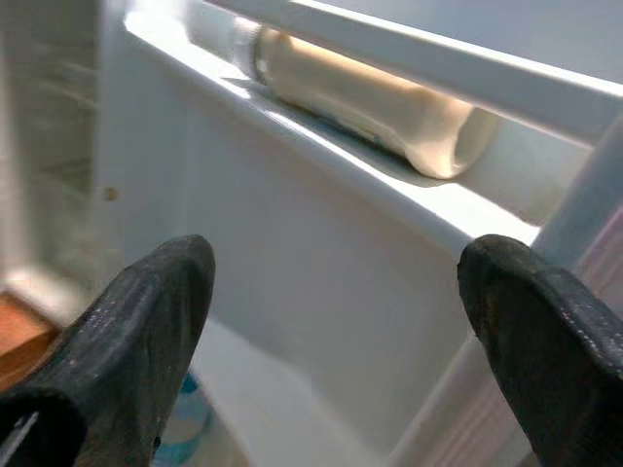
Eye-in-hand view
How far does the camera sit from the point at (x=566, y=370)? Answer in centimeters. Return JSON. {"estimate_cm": 6.3}
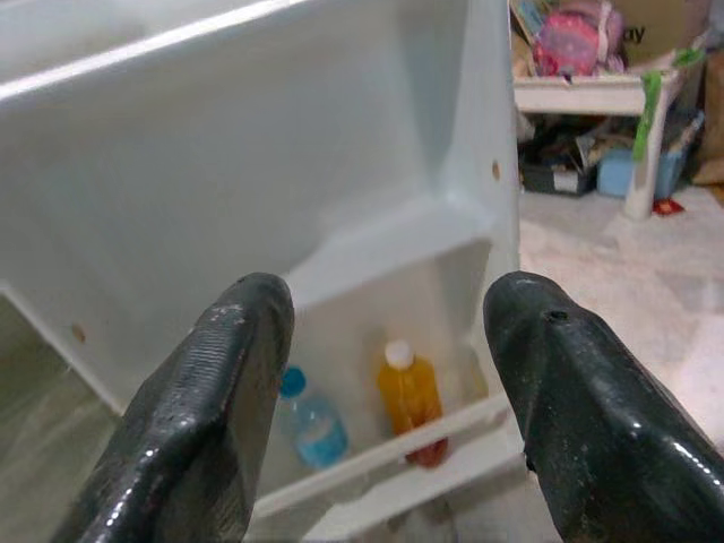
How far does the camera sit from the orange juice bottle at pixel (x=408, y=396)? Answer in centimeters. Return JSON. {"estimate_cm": 52.1}
